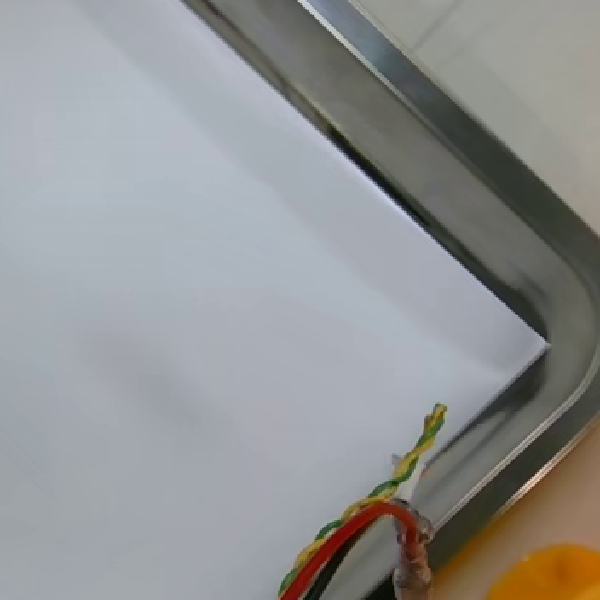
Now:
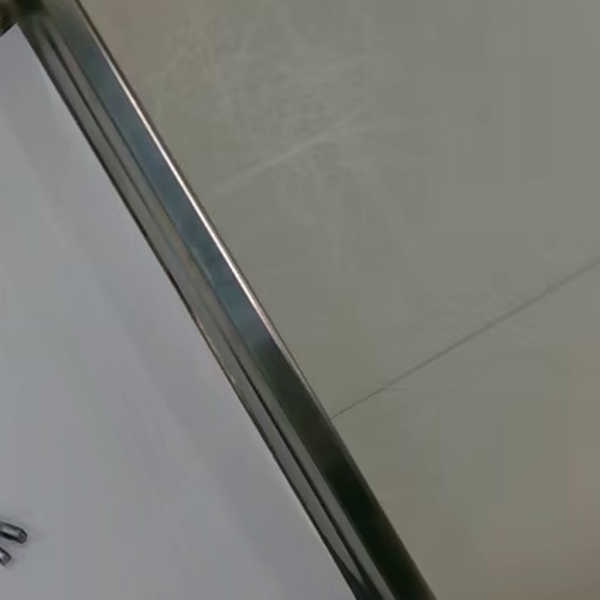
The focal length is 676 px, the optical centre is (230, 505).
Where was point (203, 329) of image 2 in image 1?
[213, 21]
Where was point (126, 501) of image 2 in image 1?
[181, 247]
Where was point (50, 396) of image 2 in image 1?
[61, 156]
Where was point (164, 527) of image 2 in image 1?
[231, 262]
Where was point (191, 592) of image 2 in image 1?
[281, 324]
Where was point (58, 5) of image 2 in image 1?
out of view
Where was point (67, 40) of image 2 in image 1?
out of view
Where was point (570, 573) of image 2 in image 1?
out of view
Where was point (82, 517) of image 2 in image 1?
[136, 281]
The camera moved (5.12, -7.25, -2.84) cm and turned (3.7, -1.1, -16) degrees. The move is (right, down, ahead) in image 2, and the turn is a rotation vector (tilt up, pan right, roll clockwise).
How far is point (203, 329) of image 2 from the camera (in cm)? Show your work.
Same point in image 1: (213, 21)
Lens distortion: too large to triangulate
Estimated depth: about 25.6 cm
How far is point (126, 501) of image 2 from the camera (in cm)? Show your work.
Same point in image 1: (181, 247)
Lens distortion: small
Corrected for the turn = (181, 247) rotated by (-3.7, 1.1, 16) degrees = (260, 294)
Disparity in y = 294 - 501 = -207 px
Pixels from centre = 294 - 505 = -211 px
Depth = (focal length * move down - pixels from centre * move ahead) / disparity = (676 * (-7.25) - (-211) * (-2.84)) / (-207) = (-4901 - 599.24) / (-207) = -5500.24 / (-207) = 26.6 cm
